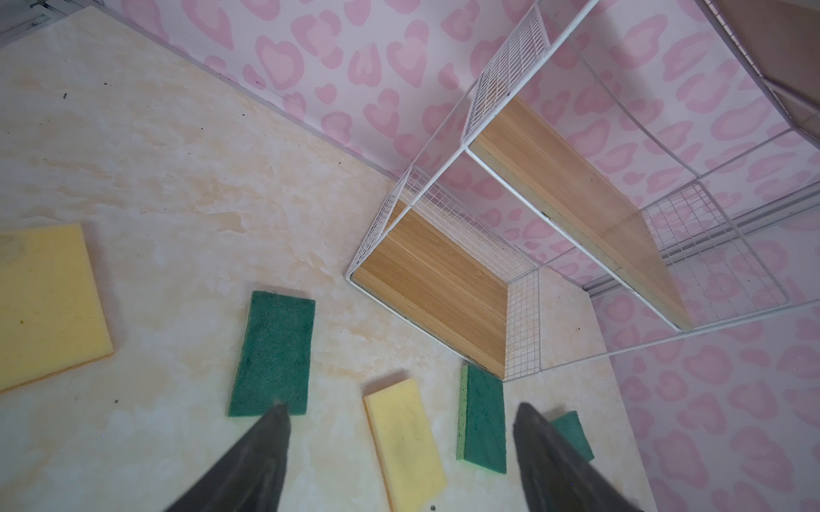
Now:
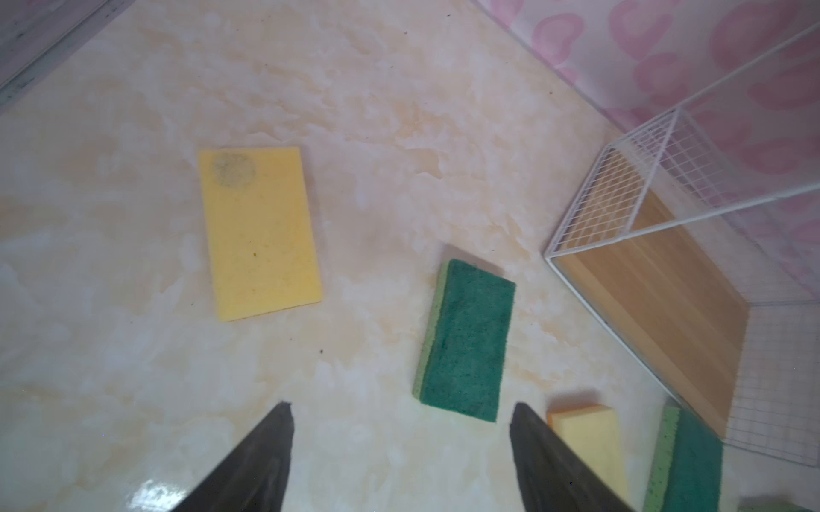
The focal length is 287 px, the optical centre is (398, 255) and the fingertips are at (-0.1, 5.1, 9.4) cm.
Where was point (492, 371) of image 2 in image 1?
[298, 373]
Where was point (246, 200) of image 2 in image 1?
[10, 275]
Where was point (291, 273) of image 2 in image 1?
[69, 332]
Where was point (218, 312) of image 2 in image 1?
out of view
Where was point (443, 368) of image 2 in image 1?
[249, 381]
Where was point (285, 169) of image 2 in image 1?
[63, 243]
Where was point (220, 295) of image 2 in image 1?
out of view
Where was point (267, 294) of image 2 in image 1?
[38, 356]
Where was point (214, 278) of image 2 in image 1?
out of view
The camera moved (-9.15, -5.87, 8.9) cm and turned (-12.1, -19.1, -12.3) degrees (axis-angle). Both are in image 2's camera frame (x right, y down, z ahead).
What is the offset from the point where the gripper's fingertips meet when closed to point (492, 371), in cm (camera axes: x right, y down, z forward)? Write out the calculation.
Same point in image 1: (298, 373)
Lens distortion: small
Without the rotation = (298, 373) rotated by (12.1, 19.1, 12.3) degrees = (386, 291)
Disparity in x = 386 - 492 = -106 px
Pixels from centre = 386 - 398 = -12 px
Depth = (focal length * move right - pixels from centre * move ahead) / disparity = (287 * (-9.15) - (-12) * 8.9) / (-106) = (-2626.05 - (-106.8)) / (-106) = -2519.25 / (-106) = 23.8 cm
Right of the camera ≈ 7.8 cm
Down from the camera ≈ 9.0 cm
From the fingertips = (right, down, depth) - fingertips = (7.8, 9.0, 23.8) - (-0.1, 5.1, 9.4) = (7.9, 3.9, 14.4) cm
Between the fingers? no
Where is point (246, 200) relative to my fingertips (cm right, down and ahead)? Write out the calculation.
Same point in image 1: (10, 275)
Lens distortion: small
Without the rotation = (10, 275) rotated by (12.1, 19.1, 12.3) degrees = (203, 163)
Disparity in x = 203 - 246 = -43 px
Pixels from centre = 203 - 398 = -195 px
Depth = (focal length * move right - pixels from centre * move ahead) / disparity = (287 * (-9.15) - (-195) * 8.9) / (-43) = (-2626.05 - (-1735.5)) / (-43) = -890.55 / (-43) = 20.7 cm
Right of the camera ≈ -11.0 cm
Down from the camera ≈ -3.8 cm
From the fingertips = (right, down, depth) - fingertips = (-11.0, -3.8, 20.7) - (-0.1, 5.1, 9.4) = (-10.9, -8.9, 11.3) cm
Between the fingers? no
